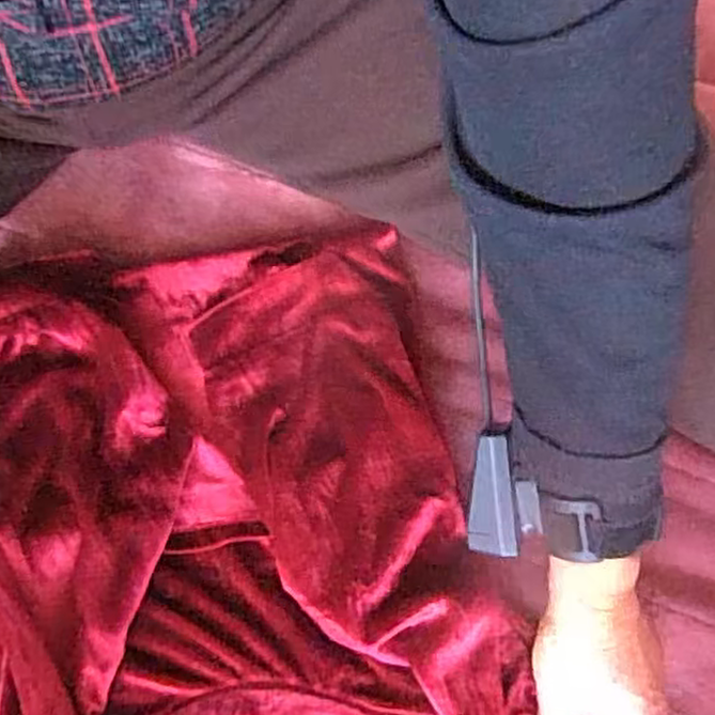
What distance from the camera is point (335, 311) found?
19.48 inches

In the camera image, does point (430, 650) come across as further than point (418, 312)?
No

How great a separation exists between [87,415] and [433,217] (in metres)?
0.25

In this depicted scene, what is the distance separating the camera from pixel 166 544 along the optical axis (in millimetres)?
458

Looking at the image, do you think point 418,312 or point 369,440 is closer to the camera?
point 369,440

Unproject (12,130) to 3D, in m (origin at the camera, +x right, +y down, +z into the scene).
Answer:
(-0.213, -0.139, 0.458)

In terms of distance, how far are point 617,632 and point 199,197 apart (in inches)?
15.04

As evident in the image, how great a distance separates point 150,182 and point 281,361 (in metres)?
0.17

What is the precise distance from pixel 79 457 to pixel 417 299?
0.24 m

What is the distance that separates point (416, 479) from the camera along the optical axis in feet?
1.54

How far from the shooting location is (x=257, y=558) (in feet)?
1.55

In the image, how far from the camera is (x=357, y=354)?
49.0 cm

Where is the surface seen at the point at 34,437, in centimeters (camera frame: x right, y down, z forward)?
(-20.2, 5.0, 46.5)

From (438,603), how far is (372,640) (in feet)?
0.14

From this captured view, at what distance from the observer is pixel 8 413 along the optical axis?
47.3cm

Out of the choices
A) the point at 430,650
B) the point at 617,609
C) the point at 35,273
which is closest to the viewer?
the point at 617,609

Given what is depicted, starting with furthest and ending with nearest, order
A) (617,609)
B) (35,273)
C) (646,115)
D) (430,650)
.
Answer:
(35,273) → (430,650) → (617,609) → (646,115)

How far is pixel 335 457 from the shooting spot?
0.47 meters

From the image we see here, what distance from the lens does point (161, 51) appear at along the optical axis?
15.58 inches

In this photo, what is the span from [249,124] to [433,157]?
0.12m

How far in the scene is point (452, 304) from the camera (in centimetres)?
52.7

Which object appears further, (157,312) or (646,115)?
(157,312)

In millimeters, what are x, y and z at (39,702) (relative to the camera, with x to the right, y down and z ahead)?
(-177, 191, 413)
